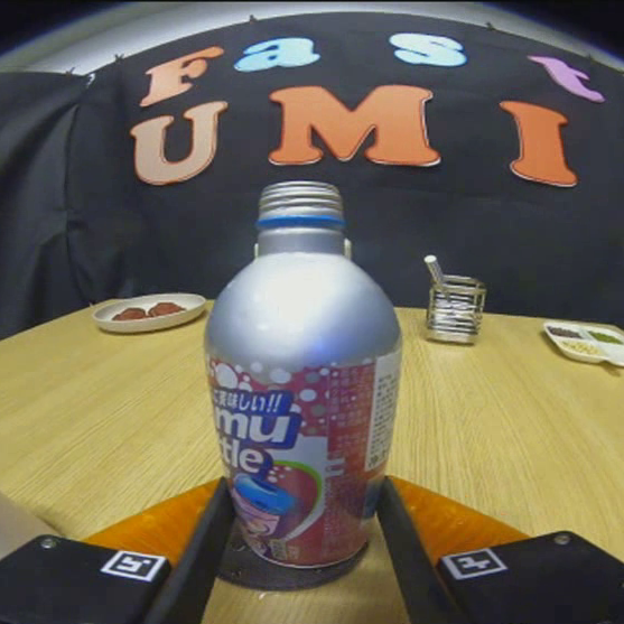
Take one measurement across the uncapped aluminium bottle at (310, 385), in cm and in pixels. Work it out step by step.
Real span ≈ 6.0 cm
Opposite edges: (210, 385), (398, 385)
Span in pixels = 398 − 210 = 188 px
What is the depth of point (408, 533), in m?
0.098
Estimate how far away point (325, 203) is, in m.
0.108
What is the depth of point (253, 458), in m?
0.112
